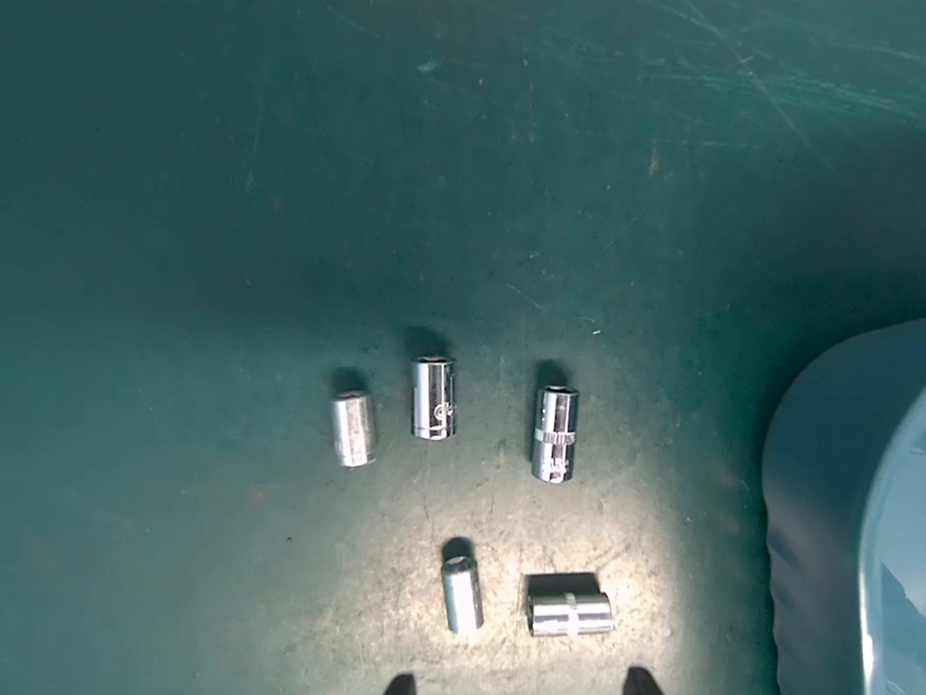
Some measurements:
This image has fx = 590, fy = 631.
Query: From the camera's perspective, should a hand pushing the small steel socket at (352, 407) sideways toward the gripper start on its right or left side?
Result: left
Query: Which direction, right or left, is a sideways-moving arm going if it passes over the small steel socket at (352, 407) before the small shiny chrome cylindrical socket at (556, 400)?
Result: right
